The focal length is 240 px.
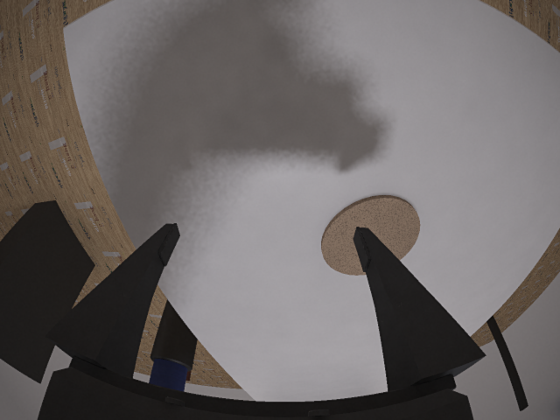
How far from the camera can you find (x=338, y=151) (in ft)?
0.48

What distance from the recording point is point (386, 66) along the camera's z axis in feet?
0.37

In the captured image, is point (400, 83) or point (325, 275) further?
point (325, 275)

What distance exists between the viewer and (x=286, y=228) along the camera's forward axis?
18.5 centimetres

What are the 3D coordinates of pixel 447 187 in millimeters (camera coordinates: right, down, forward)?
(137, -18, 162)

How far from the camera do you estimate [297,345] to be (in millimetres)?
327

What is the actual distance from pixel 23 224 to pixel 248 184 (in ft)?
5.46

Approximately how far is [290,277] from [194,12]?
22.2 centimetres

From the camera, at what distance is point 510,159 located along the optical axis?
14.2 cm

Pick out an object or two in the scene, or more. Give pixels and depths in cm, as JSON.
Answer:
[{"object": "coaster", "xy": [381, 219], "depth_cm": 17.5}]

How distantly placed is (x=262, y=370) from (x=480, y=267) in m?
0.44

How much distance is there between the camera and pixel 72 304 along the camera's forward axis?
3.476 feet

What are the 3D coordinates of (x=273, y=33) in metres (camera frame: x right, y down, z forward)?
(-0.004, -0.095, 0.104)

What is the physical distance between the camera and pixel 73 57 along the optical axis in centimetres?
9.6

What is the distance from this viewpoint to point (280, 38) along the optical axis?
0.11 metres

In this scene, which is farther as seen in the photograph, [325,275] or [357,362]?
[357,362]

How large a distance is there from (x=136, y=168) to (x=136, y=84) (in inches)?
2.41
